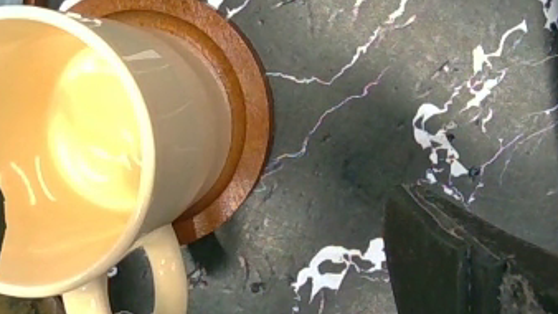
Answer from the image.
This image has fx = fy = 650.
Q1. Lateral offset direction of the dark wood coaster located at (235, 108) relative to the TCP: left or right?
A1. Right.

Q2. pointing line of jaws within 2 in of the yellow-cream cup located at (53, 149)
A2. Nope.

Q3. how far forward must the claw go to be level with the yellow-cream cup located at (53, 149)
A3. Approx. 2.1 in.

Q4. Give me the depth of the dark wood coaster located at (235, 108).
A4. Approx. 10.2 in.

